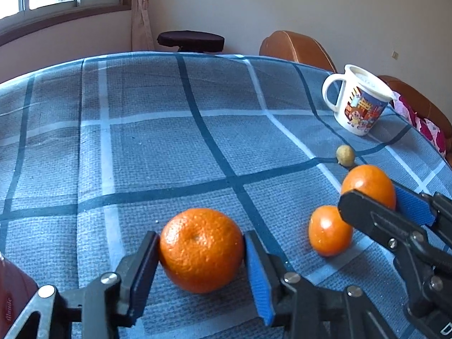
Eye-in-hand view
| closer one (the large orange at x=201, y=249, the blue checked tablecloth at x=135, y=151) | the large orange |
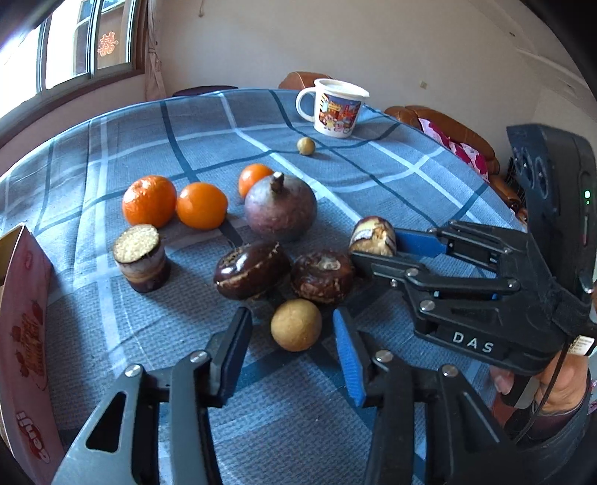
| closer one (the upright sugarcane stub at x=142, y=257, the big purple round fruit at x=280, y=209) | the upright sugarcane stub |
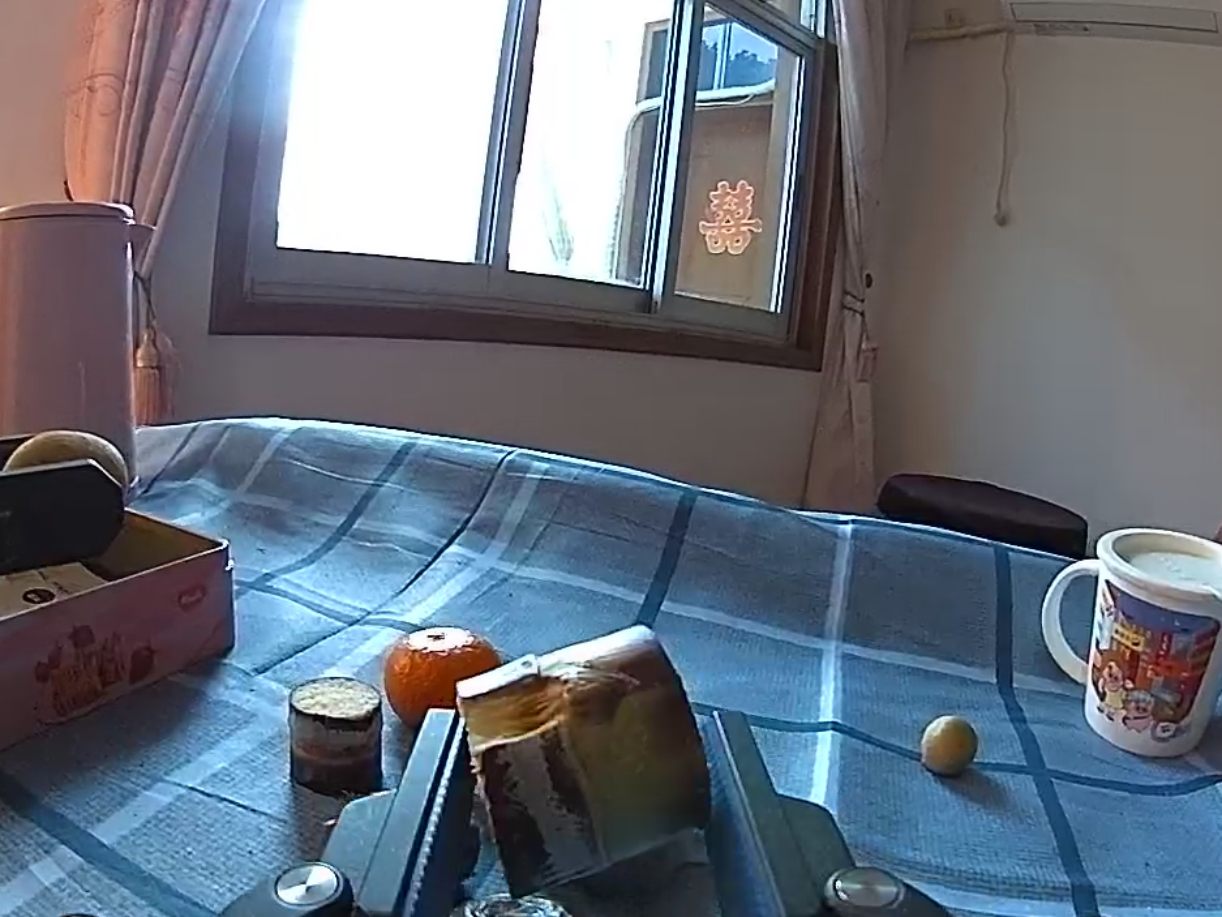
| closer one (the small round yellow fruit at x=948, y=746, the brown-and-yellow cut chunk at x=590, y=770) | the brown-and-yellow cut chunk |
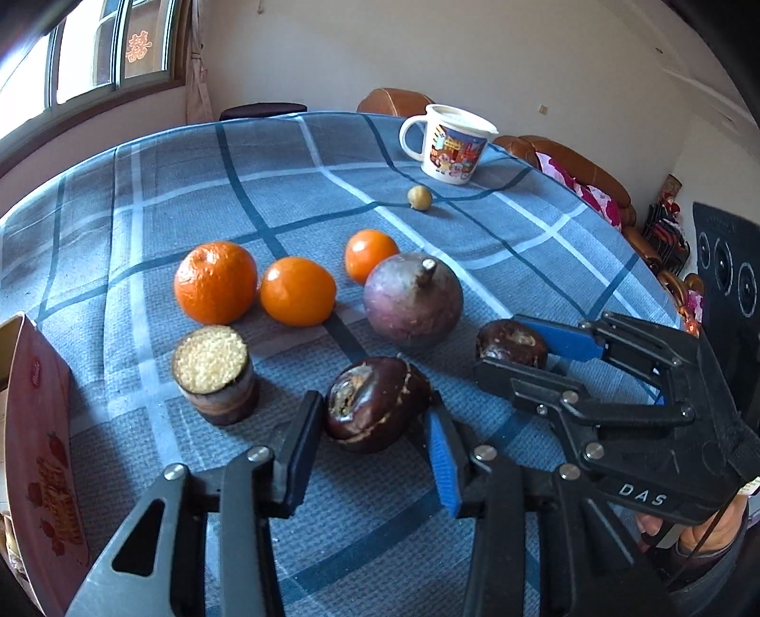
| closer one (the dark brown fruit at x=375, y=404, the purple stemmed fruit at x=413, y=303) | the dark brown fruit |
